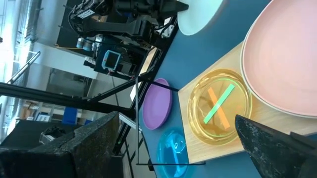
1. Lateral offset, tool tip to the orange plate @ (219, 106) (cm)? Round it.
Something like 12 centimeters to the right.
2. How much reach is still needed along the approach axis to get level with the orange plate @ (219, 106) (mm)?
About 206 millimeters along the axis.
